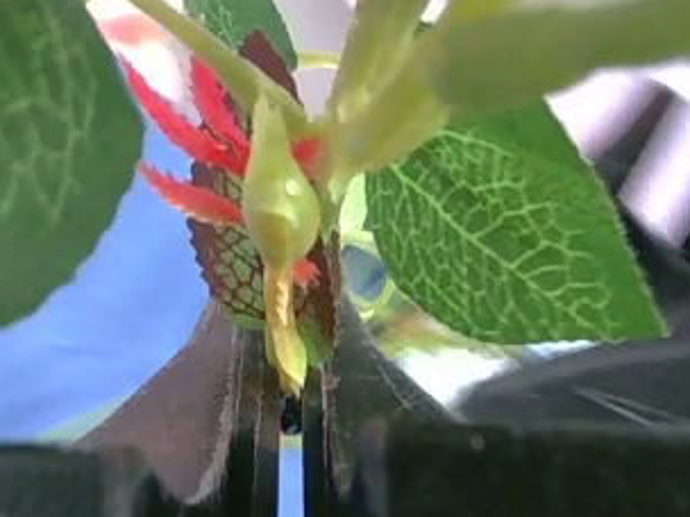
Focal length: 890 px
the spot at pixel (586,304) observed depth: 0.120 metres
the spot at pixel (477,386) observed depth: 0.282 metres
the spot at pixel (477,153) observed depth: 0.122 metres
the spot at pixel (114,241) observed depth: 0.658 metres
